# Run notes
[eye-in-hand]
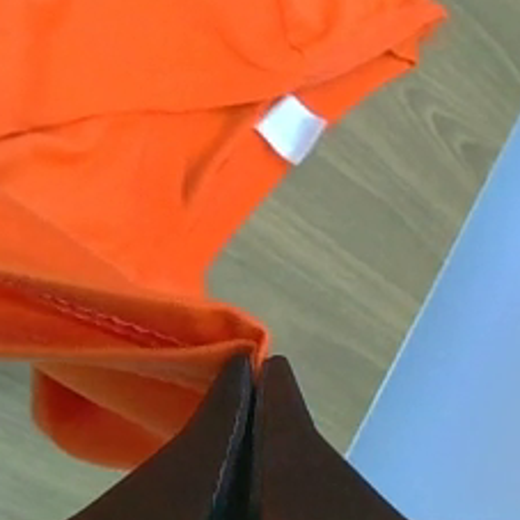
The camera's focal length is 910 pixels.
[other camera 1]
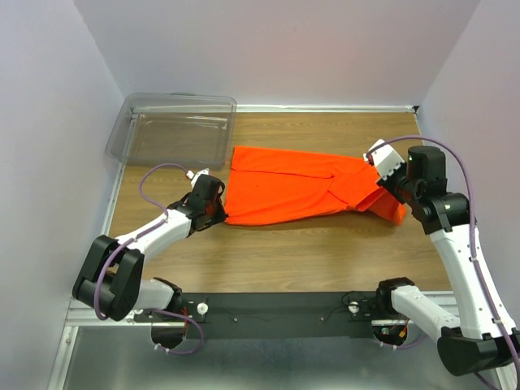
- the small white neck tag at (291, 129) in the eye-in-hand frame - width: 1.1 in
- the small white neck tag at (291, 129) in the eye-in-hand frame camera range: 16.8 in
